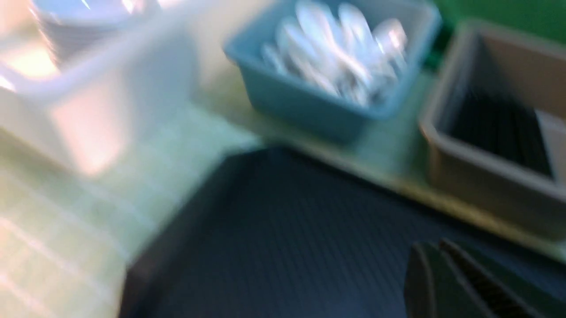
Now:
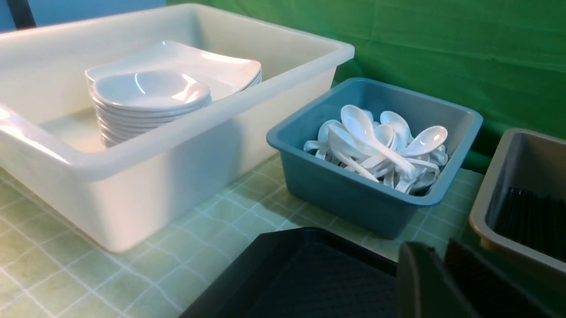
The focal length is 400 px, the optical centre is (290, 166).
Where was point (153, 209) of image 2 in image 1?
[114, 130]
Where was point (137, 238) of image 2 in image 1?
[102, 159]
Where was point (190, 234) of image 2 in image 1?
[155, 152]
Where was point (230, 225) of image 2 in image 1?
[194, 141]
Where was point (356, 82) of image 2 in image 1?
out of view
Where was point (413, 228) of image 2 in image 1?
[371, 133]
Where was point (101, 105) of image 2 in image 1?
[40, 22]
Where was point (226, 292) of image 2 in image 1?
[196, 205]
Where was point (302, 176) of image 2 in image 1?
[262, 88]
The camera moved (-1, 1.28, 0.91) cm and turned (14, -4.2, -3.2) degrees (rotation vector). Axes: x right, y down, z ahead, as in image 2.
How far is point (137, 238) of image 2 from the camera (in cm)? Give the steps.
Same point in image 1: (102, 159)
Lens distortion: small
With the camera's turn undone = (102, 159) rotated by (-14, 4.2, 3.2) degrees = (131, 247)
Parallax in y = 247 - 238 = 9 px, too small to triangulate
Depth ≈ 44.1 cm
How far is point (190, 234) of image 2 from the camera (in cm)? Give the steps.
Same point in image 1: (155, 152)
Lens distortion: small
With the camera's turn undone = (155, 152) rotated by (-14, 4.2, 3.2) degrees = (183, 243)
Parallax in y = 243 - 234 = 9 px, too small to triangulate
Depth ≈ 45.8 cm
